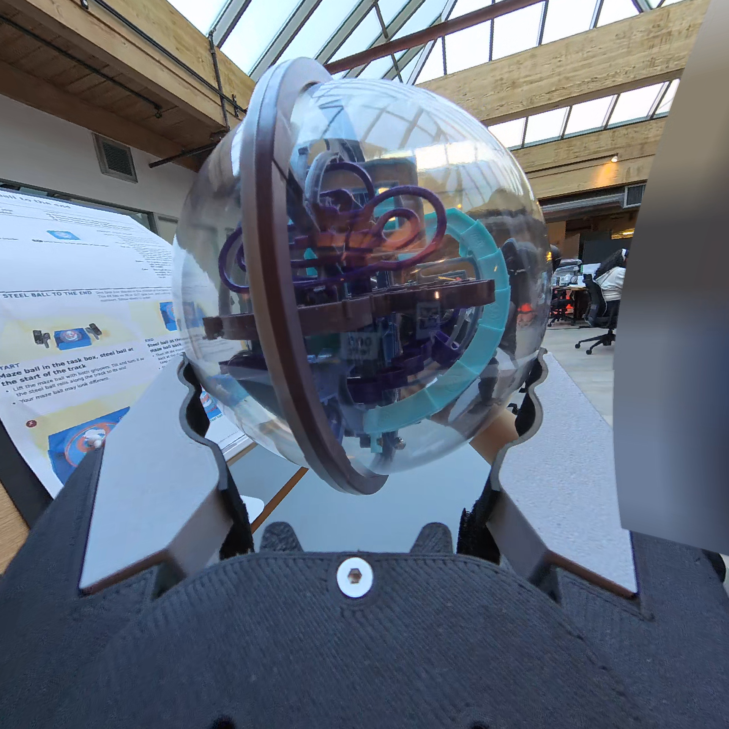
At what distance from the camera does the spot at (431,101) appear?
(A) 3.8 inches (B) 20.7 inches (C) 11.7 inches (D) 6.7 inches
A
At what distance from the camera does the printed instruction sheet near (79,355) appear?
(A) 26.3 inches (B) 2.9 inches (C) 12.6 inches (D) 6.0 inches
C
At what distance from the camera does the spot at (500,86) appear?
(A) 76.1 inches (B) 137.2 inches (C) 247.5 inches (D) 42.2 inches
B
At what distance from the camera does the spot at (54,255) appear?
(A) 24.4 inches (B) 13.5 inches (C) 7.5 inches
B
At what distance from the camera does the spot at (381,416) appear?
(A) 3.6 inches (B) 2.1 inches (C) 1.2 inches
A
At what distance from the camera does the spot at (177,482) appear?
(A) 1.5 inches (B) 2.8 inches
B
